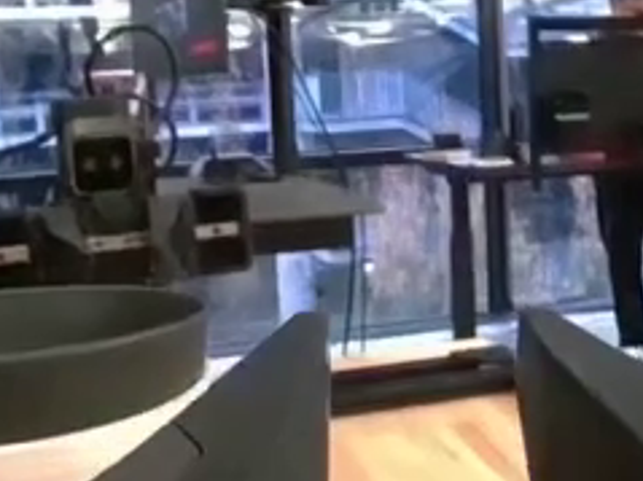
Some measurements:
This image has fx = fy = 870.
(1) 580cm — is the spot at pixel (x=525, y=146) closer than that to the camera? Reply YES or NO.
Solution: YES
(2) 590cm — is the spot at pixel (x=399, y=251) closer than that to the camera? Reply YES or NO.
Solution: YES
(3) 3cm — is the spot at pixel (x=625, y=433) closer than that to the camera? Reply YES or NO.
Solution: NO
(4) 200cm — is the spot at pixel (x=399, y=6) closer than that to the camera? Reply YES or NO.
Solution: NO
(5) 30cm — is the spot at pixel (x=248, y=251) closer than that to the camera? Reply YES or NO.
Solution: NO
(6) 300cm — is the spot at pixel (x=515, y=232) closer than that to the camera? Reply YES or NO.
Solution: NO
